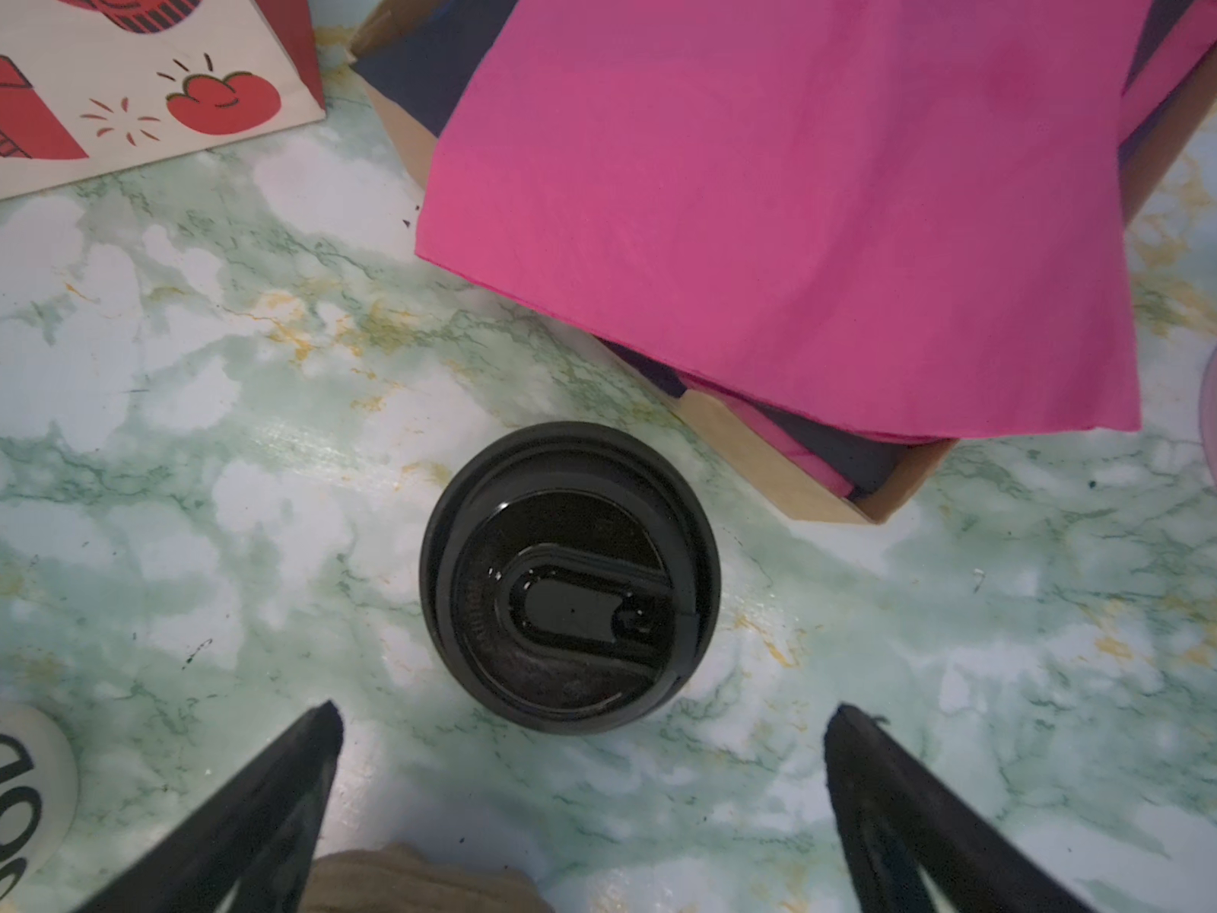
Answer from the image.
Looking at the image, the brown cardboard box at (403, 128) is positioned relative to the black lid in this vertical direction: up.
to get centred horizontally in the frame, the brown cardboard box at (403, 128) needs to go right.
